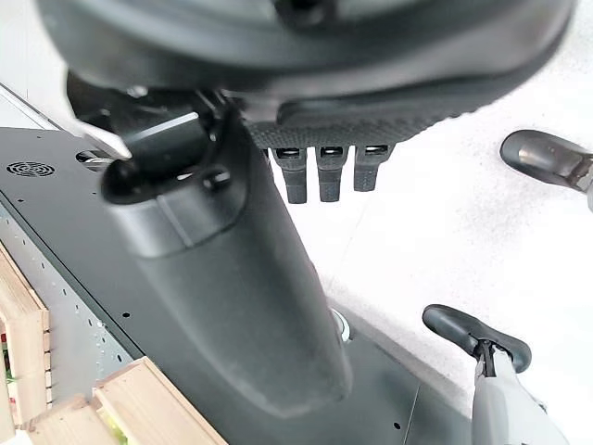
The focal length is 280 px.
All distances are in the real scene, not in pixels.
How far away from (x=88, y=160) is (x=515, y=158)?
125.0cm

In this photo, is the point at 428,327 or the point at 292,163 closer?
the point at 292,163

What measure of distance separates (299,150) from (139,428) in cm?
37.5

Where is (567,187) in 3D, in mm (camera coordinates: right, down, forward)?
(448, -72, 453)

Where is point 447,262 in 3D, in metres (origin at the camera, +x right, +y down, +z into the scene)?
(0.306, 0.063, 0.560)

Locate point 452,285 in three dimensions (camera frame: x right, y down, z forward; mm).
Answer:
(319, 108, 562)

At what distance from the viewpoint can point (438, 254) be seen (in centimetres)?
56.5

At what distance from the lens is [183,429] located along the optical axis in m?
0.333

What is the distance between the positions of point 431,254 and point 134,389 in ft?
1.812

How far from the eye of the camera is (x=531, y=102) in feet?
1.488

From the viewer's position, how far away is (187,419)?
344mm

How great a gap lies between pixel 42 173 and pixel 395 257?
1014mm

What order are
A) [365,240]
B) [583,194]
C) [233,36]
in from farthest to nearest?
[365,240], [583,194], [233,36]

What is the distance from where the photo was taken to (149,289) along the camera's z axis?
0.550m

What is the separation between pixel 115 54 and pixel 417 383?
26.57 inches

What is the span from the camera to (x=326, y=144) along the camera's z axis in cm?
9.4

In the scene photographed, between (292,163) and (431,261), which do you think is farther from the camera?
(431,261)

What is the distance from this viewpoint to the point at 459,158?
518 millimetres

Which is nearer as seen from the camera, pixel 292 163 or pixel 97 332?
pixel 292 163

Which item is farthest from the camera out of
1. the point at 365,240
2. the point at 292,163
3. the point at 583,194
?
the point at 365,240

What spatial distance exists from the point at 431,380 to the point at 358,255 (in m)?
0.298

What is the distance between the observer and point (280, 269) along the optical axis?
60 mm

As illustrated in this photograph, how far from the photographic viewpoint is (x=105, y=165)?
3.362 ft
